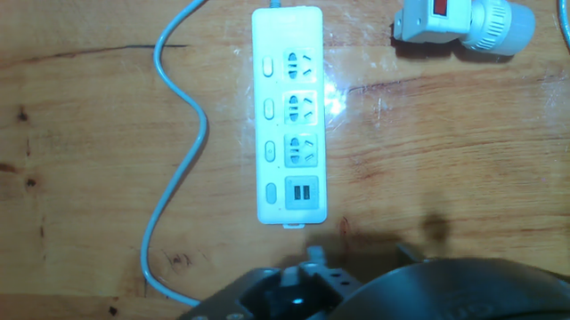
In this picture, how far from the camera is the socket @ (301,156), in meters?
0.397 metres.

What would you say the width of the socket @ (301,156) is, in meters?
0.032 metres.

